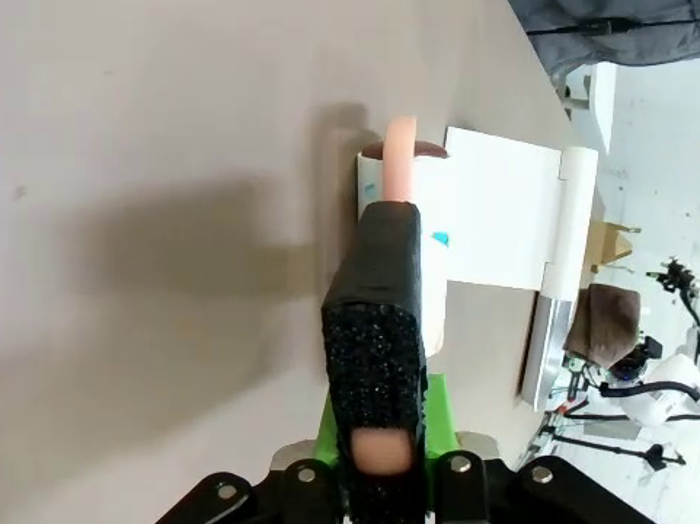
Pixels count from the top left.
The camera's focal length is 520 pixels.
[INFO] shallower of the table at [131, 118] and the spot at pixel [331, 274]: The table at [131, 118]
[INFO] the spot at pixel [611, 437] range from camera: 100.3 inches
[INFO] the spot at pixel [648, 402] z distance from camera: 38.0 inches
[INFO] closest between the spot at pixel [499, 35] and the spot at pixel [45, 510]: The spot at pixel [45, 510]
[INFO] depth of the spot at pixel [173, 499]: 7.0 inches
